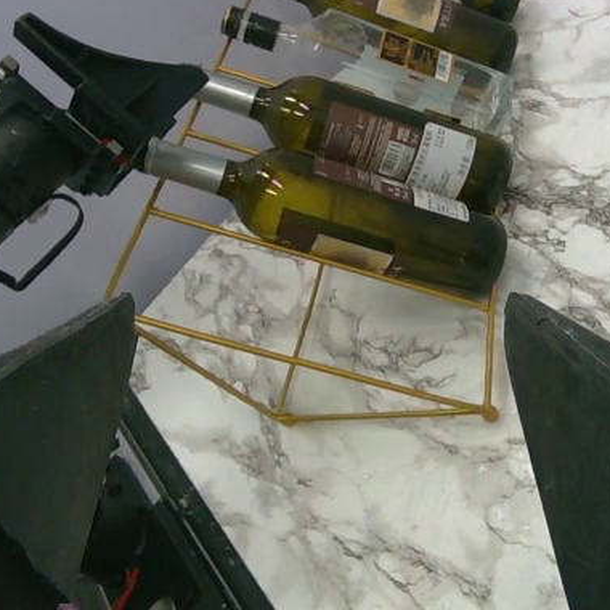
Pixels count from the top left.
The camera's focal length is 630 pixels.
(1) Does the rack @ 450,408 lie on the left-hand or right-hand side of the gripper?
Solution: Relative to my fingers, the rack @ 450,408 is on my right.
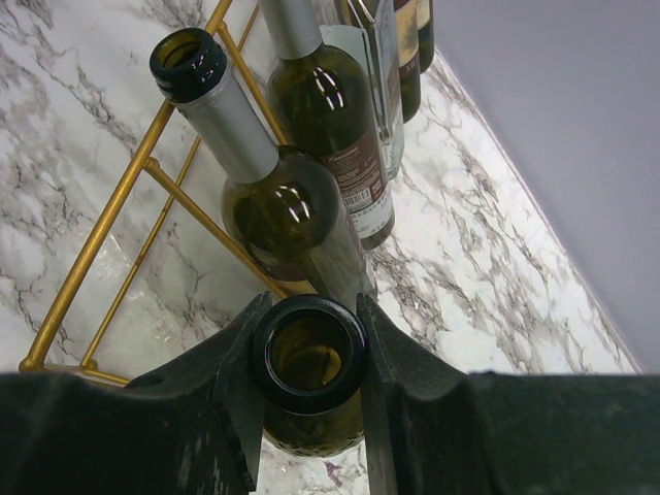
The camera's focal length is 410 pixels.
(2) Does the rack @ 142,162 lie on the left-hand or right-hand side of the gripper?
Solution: Relative to my fingers, the rack @ 142,162 is on my left.
